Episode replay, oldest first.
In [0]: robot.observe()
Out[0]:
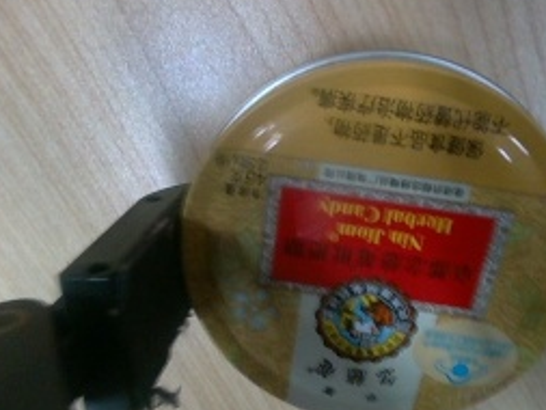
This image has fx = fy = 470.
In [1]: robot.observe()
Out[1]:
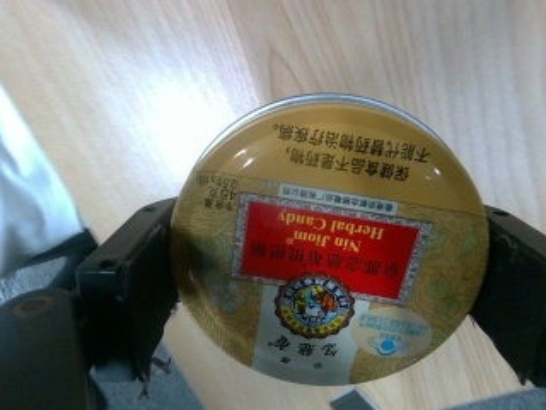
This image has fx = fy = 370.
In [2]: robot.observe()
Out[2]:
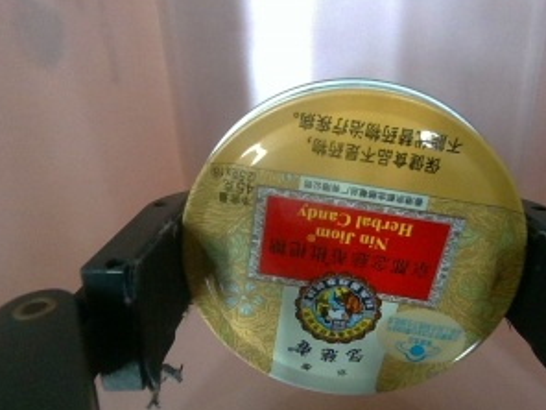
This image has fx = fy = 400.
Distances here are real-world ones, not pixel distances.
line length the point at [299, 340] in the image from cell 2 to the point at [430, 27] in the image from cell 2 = 120mm.
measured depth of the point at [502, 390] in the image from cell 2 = 199mm.
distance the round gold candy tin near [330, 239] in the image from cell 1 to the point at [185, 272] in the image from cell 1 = 33mm.
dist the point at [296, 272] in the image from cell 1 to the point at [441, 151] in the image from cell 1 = 38mm.
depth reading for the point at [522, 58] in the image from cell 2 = 138mm.
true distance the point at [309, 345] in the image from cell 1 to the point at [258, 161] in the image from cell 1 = 44mm.
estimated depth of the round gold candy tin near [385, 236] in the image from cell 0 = 74mm.
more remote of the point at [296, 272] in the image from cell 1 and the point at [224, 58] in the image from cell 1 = The point at [224, 58] in the image from cell 1.
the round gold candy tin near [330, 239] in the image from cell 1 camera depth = 77mm.
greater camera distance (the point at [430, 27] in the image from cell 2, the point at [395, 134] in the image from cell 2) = The point at [430, 27] in the image from cell 2.
